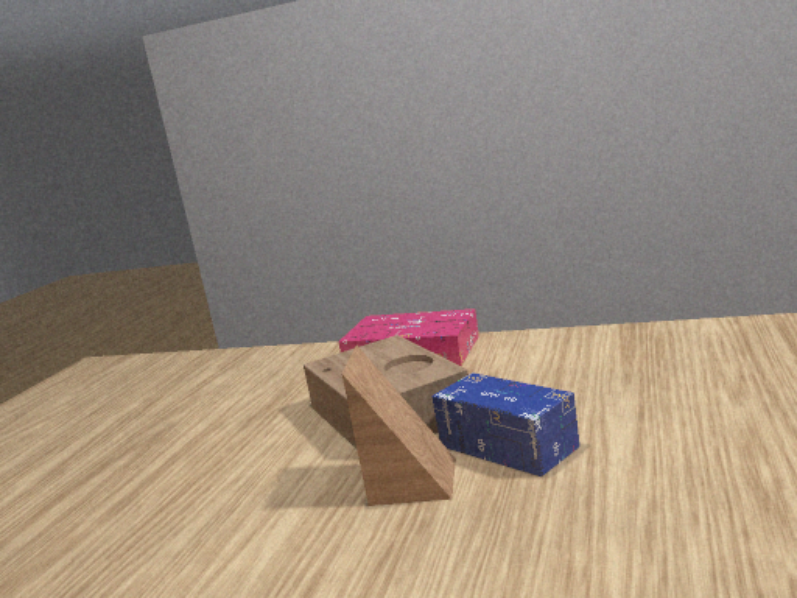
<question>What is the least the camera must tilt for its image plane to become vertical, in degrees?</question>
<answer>around 15 deg</answer>
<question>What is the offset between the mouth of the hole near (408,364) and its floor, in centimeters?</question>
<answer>around 0.6 cm</answer>
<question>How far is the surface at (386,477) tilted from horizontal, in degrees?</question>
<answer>around 90 deg</answer>
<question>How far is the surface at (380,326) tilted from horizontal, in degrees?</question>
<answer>around 0 deg</answer>
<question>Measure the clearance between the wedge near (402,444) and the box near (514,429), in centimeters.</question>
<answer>around 0.8 cm</answer>
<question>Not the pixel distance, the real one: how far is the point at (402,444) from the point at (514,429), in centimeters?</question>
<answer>around 7.8 cm</answer>
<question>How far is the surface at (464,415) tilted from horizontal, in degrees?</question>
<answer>around 90 deg</answer>
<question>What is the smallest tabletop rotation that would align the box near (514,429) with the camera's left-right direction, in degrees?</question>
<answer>around 46 deg</answer>
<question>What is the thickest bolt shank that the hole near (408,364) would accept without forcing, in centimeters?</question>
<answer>around 4.2 cm</answer>
